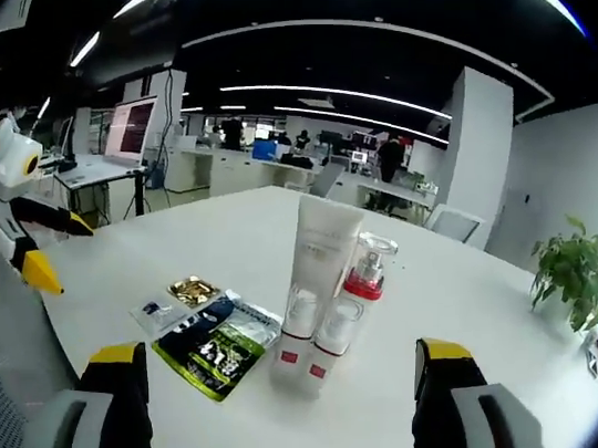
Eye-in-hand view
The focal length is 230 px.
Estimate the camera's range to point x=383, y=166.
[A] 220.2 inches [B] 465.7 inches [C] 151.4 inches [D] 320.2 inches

[C]

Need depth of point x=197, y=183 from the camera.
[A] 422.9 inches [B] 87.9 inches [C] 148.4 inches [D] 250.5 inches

[C]

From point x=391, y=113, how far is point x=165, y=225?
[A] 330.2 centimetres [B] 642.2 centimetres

[B]

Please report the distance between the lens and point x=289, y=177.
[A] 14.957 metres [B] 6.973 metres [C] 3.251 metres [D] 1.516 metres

[C]

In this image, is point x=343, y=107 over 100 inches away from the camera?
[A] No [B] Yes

[B]

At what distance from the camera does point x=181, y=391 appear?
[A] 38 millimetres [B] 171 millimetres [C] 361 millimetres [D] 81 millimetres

[B]

